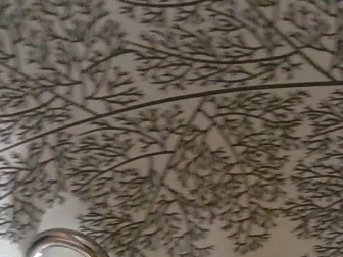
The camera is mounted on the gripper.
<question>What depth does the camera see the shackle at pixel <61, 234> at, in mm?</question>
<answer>95 mm.</answer>
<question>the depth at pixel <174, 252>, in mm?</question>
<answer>95 mm.</answer>
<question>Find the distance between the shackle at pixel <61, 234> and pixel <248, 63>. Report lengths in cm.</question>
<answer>5.9 cm.</answer>
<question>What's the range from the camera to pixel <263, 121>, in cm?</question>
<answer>8.7 cm.</answer>
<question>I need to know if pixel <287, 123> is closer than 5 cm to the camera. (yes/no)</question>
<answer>No.</answer>
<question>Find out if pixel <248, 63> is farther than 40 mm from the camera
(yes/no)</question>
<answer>Yes.</answer>
